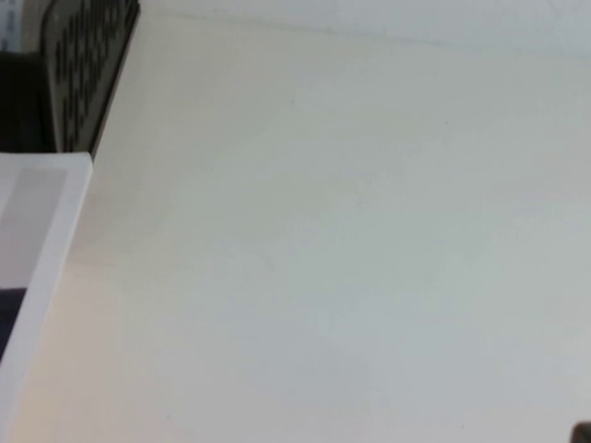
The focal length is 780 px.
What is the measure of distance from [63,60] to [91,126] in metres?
0.076

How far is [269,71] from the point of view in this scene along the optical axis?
531mm

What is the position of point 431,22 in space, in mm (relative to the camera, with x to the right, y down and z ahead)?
(102, -148, 592)

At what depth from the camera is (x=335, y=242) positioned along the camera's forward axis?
0.400 m

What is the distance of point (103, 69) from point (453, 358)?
0.832 feet

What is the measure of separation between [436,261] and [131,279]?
0.153 metres

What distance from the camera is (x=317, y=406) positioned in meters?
0.316

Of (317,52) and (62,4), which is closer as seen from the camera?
(62,4)

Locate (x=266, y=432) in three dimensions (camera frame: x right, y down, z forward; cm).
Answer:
(-1.2, 8.3, 30.3)

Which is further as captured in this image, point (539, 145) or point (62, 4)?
point (539, 145)

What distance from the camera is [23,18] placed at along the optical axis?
372mm

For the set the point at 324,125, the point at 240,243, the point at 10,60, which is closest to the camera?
the point at 10,60

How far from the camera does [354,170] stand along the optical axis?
17.79 inches

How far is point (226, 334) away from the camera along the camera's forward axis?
0.341 metres

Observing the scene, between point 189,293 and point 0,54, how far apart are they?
0.126m

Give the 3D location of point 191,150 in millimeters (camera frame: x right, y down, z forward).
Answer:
(-59, -40, 448)

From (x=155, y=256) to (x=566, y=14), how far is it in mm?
385

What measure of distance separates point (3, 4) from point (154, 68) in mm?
153

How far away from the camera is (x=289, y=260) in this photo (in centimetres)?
38.4

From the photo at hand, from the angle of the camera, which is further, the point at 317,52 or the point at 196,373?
the point at 317,52

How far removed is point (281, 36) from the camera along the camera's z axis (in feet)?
1.874

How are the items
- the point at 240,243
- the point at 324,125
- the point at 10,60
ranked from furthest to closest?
the point at 324,125 > the point at 240,243 > the point at 10,60

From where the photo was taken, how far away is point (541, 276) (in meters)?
0.397
